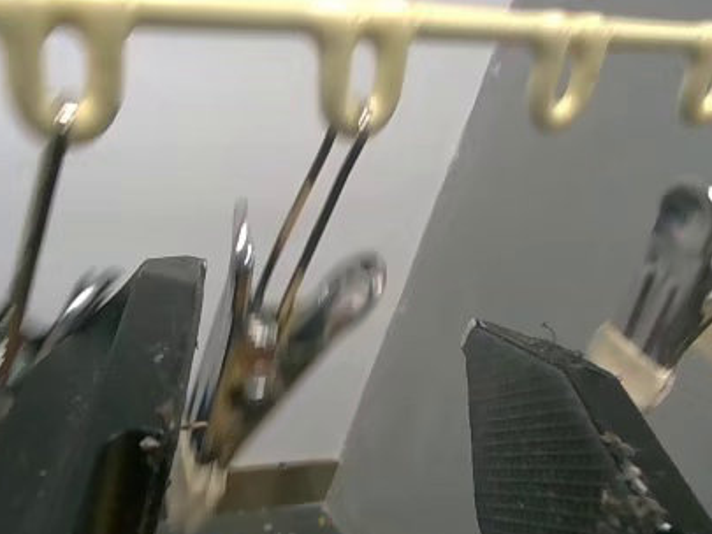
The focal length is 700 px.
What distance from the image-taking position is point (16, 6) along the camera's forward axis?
3.85 inches

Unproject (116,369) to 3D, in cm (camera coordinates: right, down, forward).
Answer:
(-2.4, 1.0, 6.7)

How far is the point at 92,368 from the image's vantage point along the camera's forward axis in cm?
6.9

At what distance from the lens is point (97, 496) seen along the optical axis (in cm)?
5.8

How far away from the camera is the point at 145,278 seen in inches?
3.33

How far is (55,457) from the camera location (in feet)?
0.19

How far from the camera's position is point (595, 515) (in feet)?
0.23

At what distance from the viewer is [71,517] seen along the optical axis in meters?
0.05

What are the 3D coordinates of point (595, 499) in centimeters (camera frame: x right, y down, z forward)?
(2.4, 2.4, 7.1)

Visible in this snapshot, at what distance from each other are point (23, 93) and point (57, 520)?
7.9cm

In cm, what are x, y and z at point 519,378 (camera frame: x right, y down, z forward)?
(2.1, 1.5, 9.2)

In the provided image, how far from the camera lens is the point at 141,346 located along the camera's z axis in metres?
0.07

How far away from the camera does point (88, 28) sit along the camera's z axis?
0.345ft
